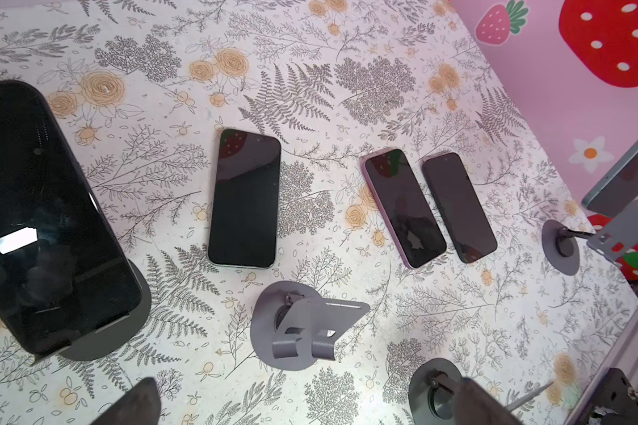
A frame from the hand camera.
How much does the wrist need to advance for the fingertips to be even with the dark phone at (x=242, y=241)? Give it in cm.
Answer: 20.2
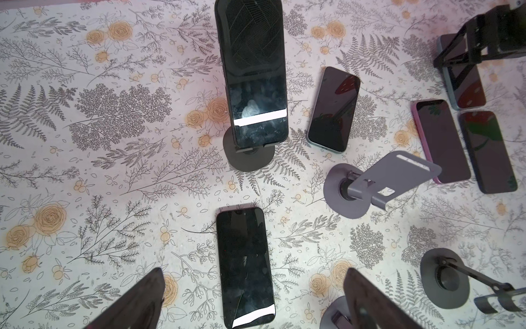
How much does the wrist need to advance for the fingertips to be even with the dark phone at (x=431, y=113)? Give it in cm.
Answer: 27.4
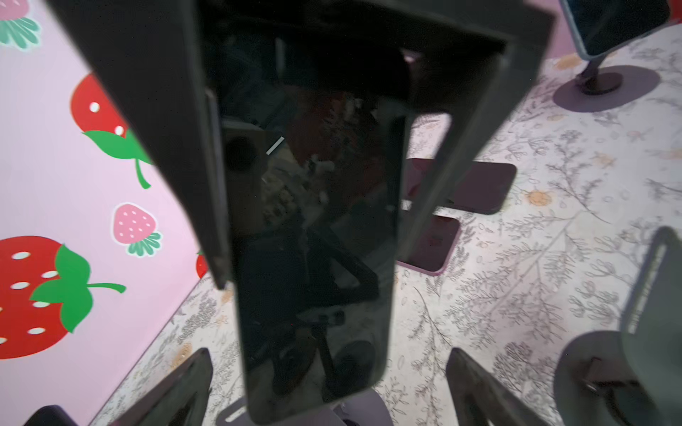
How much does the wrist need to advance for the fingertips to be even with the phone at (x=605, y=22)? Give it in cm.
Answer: 22.5
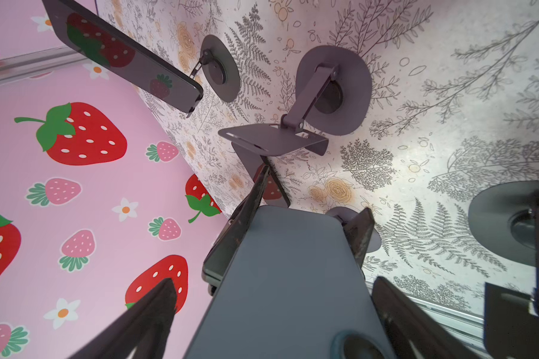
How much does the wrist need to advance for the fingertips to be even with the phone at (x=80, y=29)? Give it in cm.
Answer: 17.7
